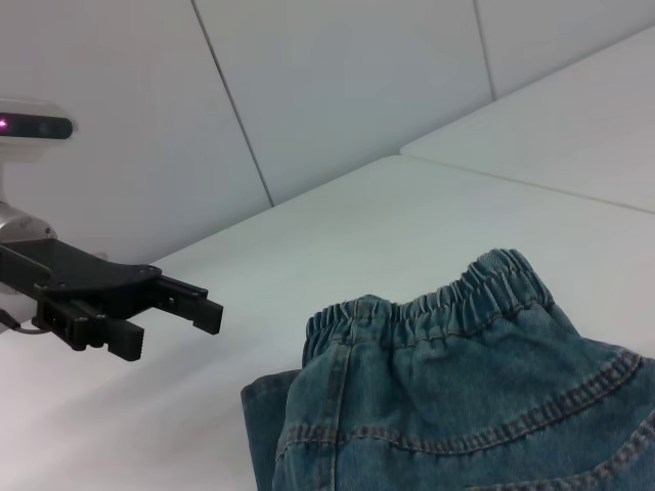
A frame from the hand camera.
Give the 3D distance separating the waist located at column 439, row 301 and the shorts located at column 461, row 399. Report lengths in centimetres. ~5.8 centimetres.
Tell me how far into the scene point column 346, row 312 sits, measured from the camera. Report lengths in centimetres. ~39.6 centimetres.
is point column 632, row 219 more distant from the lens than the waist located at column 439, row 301 Yes.
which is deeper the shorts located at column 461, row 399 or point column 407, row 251 Point column 407, row 251.
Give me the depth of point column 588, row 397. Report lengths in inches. ~12.5 inches.
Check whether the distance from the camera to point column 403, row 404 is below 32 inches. Yes.
